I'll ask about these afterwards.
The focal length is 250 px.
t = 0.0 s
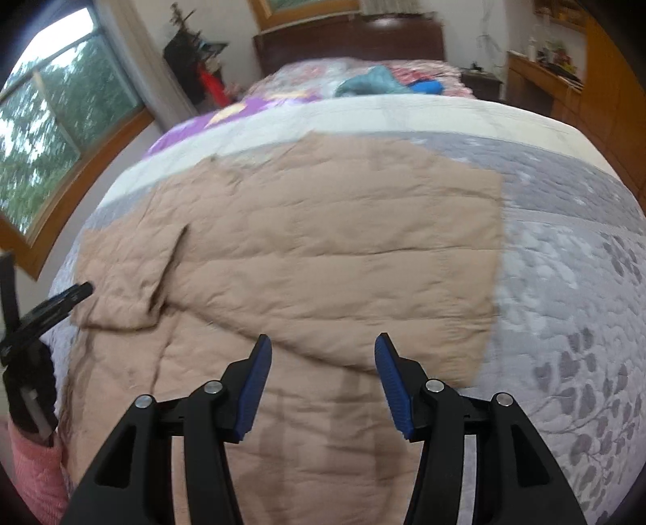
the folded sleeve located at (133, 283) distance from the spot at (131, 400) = 145 mm
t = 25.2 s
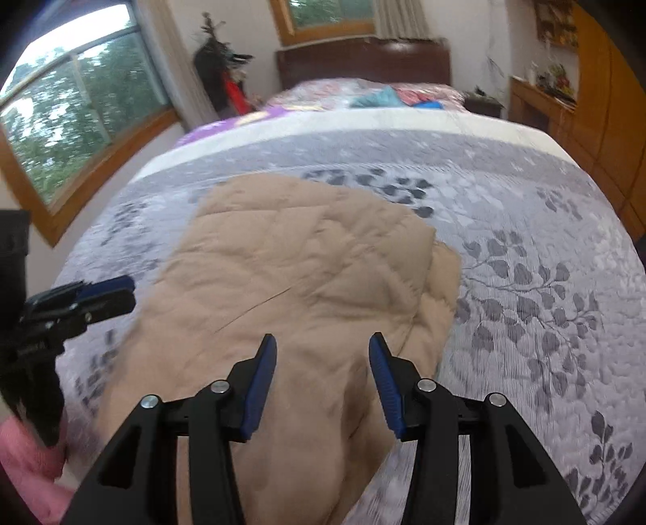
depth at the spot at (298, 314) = 144 mm
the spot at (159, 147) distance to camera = 1386 mm
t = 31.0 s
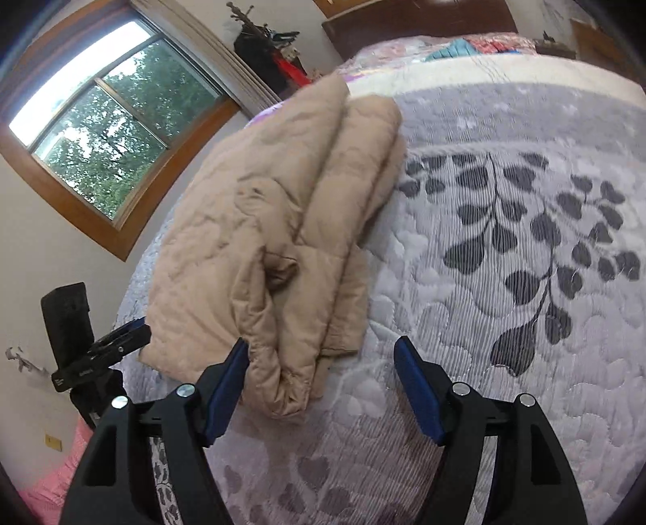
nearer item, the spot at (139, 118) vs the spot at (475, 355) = The spot at (475, 355)
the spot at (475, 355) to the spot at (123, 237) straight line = 1608 mm
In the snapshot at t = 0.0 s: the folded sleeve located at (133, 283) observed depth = 239 mm
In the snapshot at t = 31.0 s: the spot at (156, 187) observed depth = 1204 mm
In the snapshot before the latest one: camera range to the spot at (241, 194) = 225 mm
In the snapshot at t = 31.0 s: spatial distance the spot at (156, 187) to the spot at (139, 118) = 582 mm
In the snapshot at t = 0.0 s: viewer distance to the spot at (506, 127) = 267 mm
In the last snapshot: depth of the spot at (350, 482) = 99 mm
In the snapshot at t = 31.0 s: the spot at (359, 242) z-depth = 177 mm
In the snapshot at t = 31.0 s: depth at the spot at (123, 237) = 1084 mm
